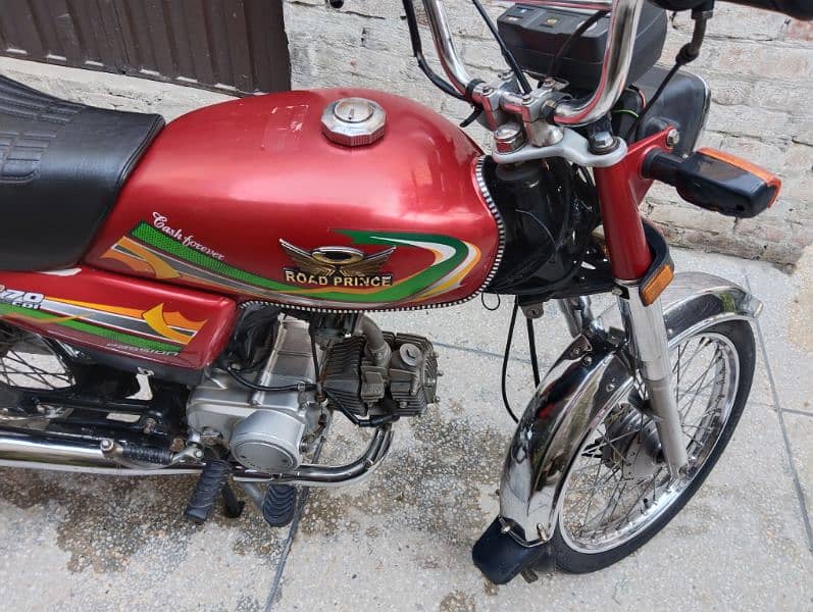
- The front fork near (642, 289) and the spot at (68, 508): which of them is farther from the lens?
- The spot at (68, 508)
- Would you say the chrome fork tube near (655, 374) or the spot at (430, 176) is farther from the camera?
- The chrome fork tube near (655, 374)
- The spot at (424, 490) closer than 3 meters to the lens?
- Yep
